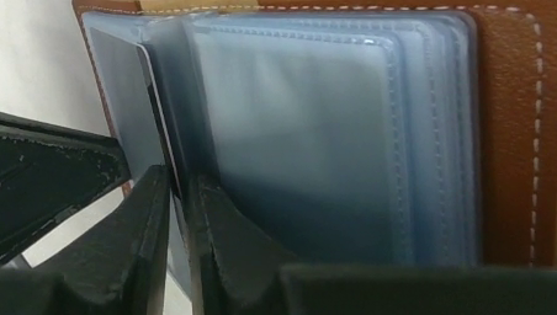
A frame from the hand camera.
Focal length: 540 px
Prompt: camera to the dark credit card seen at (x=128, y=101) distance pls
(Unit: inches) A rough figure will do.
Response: It's 6 inches away.

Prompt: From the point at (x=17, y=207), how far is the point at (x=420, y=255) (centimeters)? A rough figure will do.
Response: Approximately 13 centimeters.

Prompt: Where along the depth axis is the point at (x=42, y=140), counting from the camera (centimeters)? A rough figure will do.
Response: Somewhere near 17 centimeters.

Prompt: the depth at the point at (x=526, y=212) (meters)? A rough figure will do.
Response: 0.09 meters.

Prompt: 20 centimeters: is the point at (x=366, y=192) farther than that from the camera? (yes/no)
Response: no

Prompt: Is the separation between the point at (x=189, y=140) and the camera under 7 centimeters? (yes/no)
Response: no

